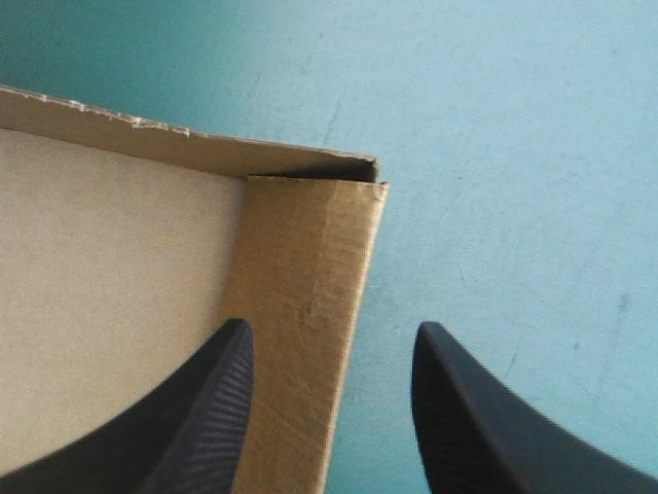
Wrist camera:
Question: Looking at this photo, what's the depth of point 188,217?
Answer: about 10.3 in

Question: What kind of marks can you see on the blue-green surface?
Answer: Faint scratches and scuffs

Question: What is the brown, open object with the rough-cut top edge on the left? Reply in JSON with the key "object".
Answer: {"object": "cardboard box"}

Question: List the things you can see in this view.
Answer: An open cardboard box, a blue-green surface and the two dark fingers of your gripper.

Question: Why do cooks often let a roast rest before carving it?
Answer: Resting lets the juices settle back into the meat, so less runs out when it is cut.

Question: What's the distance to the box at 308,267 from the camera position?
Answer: about 8.0 in

